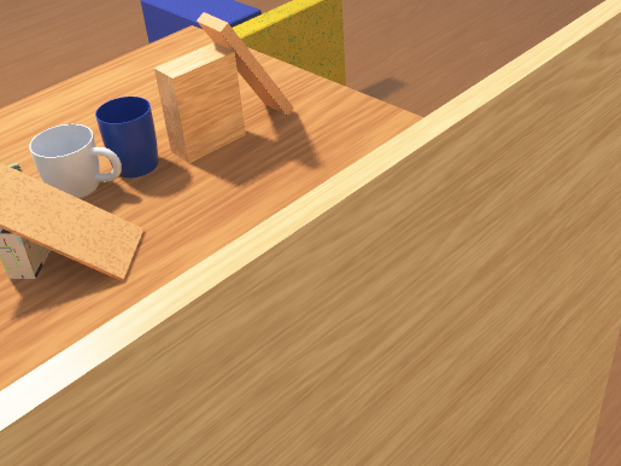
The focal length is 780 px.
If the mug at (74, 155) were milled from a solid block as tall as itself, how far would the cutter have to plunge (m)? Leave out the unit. 0.064
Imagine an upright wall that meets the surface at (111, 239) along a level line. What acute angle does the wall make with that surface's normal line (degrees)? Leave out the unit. 33
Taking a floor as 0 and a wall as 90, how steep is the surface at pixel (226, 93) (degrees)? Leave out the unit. 90
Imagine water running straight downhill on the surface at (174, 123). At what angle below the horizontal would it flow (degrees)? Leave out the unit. 90
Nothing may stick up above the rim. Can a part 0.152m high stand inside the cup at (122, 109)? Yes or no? no
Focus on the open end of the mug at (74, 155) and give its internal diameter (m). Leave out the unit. 0.073
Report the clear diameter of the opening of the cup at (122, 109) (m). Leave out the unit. 0.065
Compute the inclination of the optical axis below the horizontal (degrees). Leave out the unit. 39
